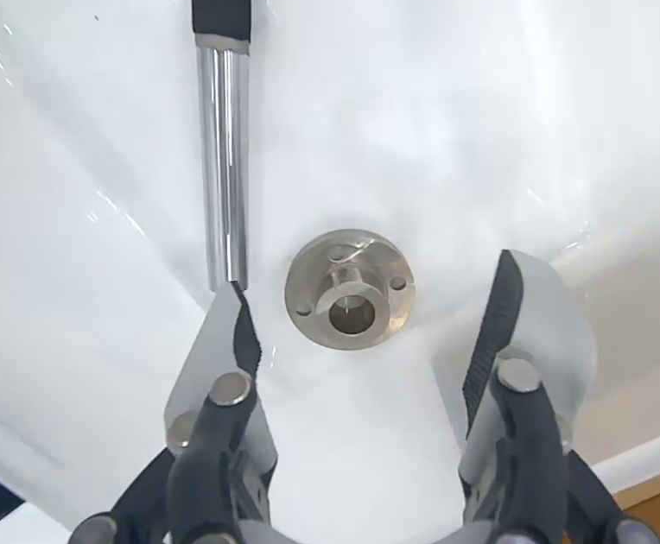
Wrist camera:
**At what distance from the camera does point (10,157) appear?
(A) 17.3 in (B) 6.7 in (C) 4.2 in (D) 10.8 in**
(B)

**Is the flange seen at (349,313) further away from the camera than the black-banded chrome rod seen at (221,66)?
(A) No (B) Yes**
(B)

**The tray seen at (622,66) — depth?
(A) 5.9 in (B) 1.0 in (C) 1.8 in (D) 3.2 in**
(A)

**Is point (28,79) nearer to the point the photo was taken from than point (437,369)?
(A) Yes (B) No**
(A)

